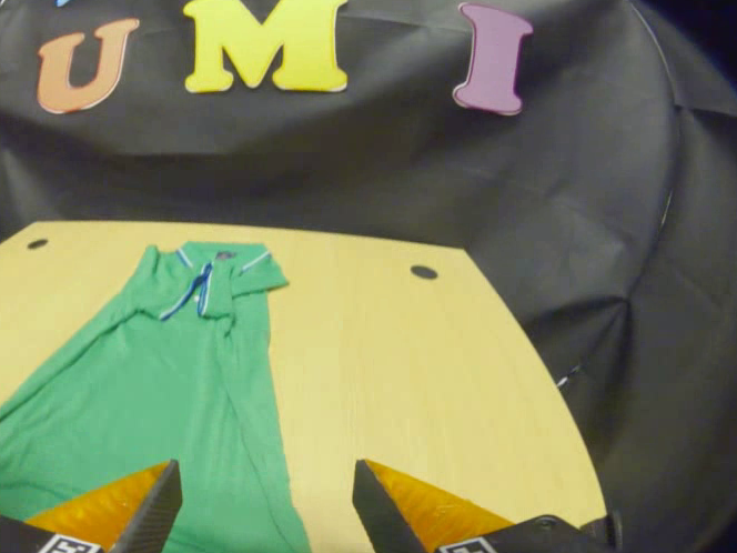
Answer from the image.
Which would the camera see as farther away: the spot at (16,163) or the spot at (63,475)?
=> That's the spot at (16,163).
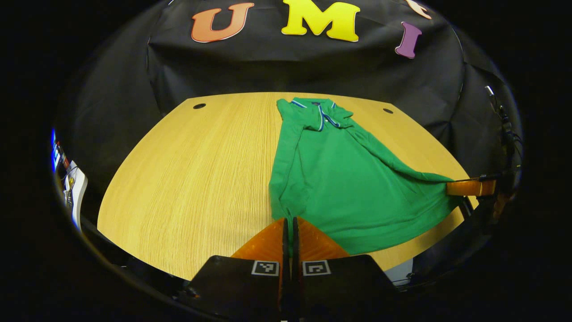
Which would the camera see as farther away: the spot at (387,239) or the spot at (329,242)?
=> That's the spot at (387,239).
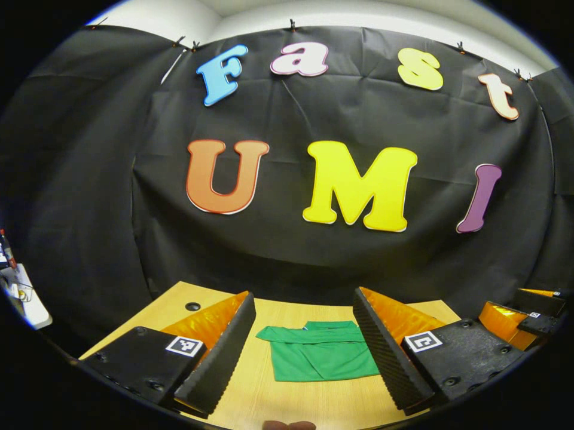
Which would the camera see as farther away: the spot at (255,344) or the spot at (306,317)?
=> That's the spot at (306,317).
